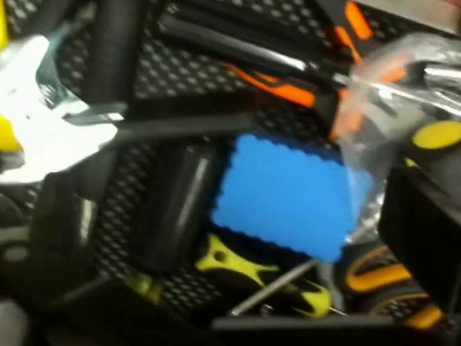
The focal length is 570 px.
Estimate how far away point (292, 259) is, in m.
0.281
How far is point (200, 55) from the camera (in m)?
0.249
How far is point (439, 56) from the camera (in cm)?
23.7
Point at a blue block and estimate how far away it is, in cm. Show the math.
Pixel: (285, 205)
Endpoints: (224, 175), (356, 219)
Size in pixels = sqrt((356 - 224)^2 + (219 - 175)^2) = 139 px
Actual size: about 6.3 cm
Distance from the camera = focal length * actual size / size in pixels = 570 * 6.3 / 139 = 25.8 cm
